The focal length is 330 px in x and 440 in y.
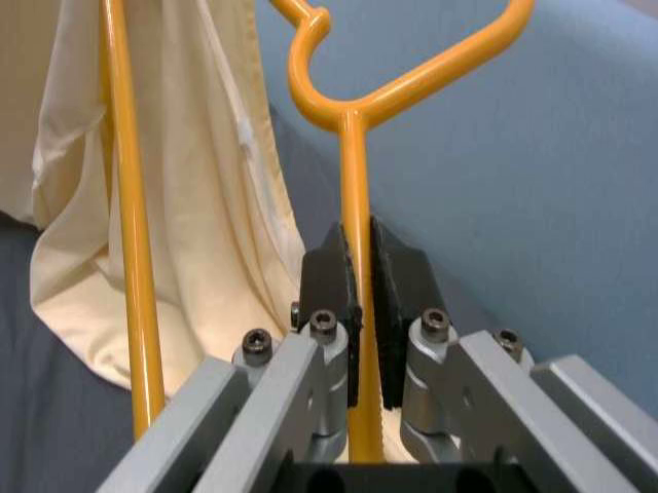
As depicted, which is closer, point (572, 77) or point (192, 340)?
point (192, 340)

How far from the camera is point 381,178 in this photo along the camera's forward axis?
67.9cm

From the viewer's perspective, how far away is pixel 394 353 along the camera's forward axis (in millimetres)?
94

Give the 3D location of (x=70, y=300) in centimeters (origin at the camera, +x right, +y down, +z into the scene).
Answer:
(-25.0, 4.0, 32.5)

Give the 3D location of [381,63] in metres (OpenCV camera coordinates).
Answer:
(0.107, -0.261, 0.635)

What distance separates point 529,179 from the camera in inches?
20.60

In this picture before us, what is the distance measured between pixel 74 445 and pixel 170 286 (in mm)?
122

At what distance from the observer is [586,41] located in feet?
1.501

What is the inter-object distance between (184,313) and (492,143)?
0.499 meters

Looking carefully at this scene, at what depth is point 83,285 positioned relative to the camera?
333mm

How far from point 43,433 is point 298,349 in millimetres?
315

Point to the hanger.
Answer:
(354, 176)

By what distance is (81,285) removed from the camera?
33.3 cm

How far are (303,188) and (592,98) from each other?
0.429 meters

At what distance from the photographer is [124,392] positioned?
11.75 inches

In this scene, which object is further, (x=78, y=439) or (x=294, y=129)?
(x=294, y=129)

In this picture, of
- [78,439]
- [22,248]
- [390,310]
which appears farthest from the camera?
[22,248]

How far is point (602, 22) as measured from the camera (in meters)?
0.452
